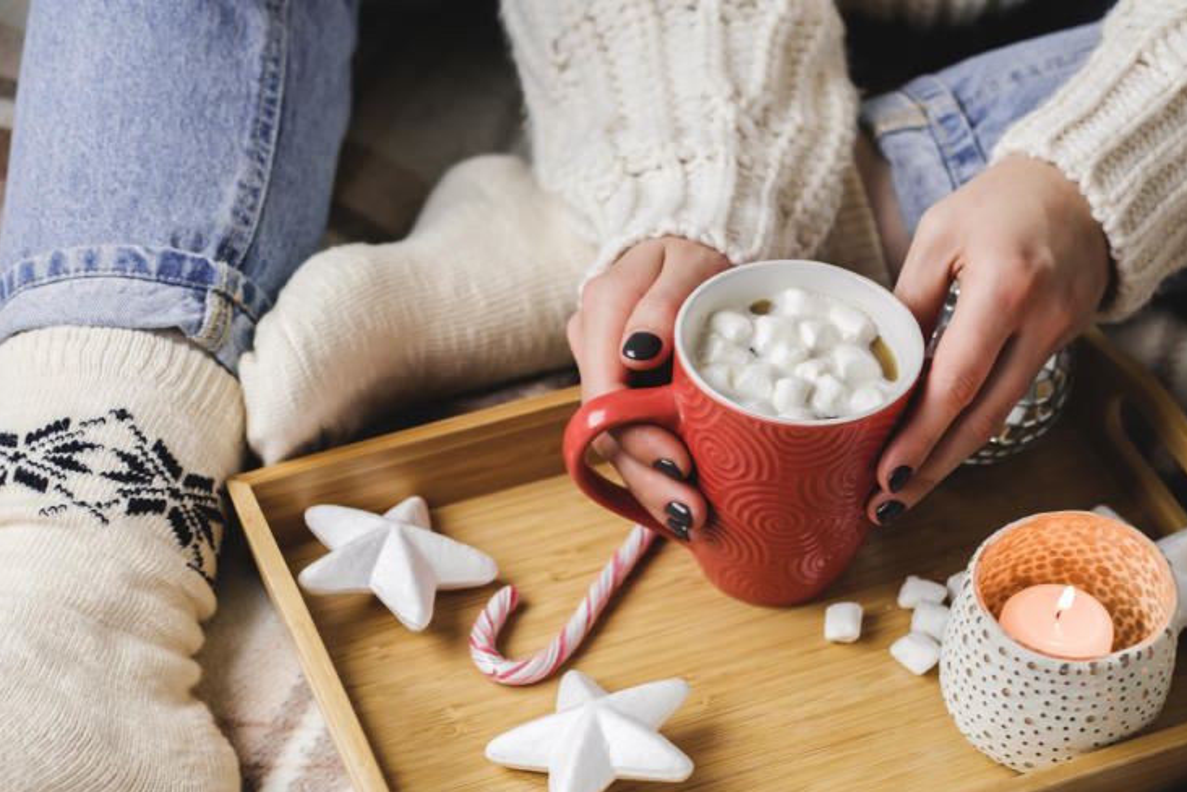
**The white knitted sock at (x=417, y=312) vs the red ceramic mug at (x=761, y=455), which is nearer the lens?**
The red ceramic mug, it seems.

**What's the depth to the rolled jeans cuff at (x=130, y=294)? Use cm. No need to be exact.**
75 centimeters or so.

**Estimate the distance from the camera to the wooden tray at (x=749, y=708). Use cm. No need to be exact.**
70 centimeters, roughly.

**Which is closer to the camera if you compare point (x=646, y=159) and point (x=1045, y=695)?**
The nearer one is point (x=1045, y=695).

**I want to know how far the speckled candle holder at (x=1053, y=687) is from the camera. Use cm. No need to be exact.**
I'd say 64 centimeters.

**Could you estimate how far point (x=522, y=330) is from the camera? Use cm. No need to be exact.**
82 centimeters or so.

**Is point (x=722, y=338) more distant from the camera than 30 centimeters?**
Yes.

